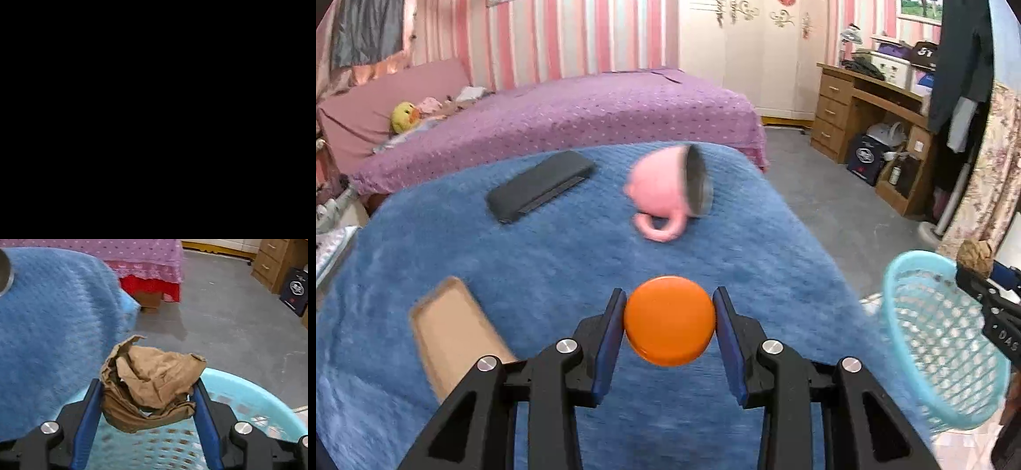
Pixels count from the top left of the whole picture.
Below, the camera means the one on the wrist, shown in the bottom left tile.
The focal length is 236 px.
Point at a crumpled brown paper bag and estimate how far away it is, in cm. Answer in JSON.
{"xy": [150, 382], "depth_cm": 10.1}
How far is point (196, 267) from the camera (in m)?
2.017
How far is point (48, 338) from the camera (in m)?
0.249
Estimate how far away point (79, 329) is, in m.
0.305
